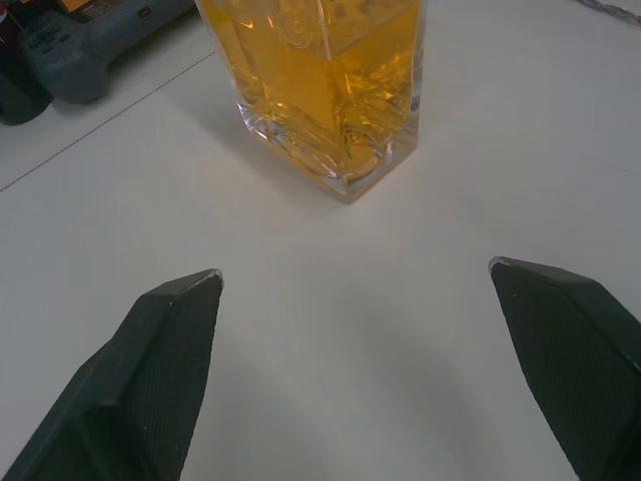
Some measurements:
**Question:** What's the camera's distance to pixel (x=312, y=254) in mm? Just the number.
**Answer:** 184

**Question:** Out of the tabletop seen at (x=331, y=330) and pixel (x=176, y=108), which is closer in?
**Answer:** tabletop seen at (x=331, y=330)

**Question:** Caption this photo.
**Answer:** Gripper facing a clear container of amber liquid

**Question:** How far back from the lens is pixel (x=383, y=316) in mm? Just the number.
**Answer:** 159

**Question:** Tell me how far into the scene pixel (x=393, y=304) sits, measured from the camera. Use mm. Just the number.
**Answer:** 162

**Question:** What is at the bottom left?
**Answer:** A dark, ridged gripper finger

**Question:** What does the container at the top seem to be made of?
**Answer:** It seems to be made of clear glass or a similar clear material.

